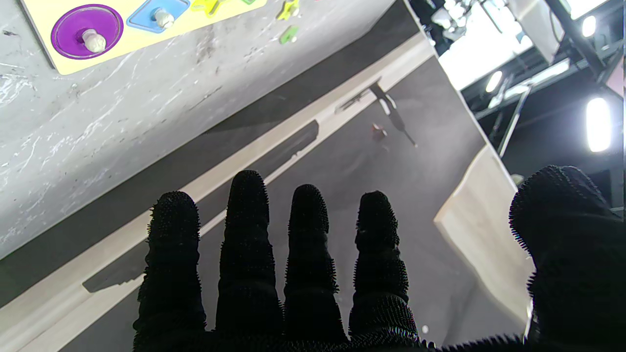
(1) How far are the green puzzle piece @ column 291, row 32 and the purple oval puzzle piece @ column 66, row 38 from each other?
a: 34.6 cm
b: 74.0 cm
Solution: a
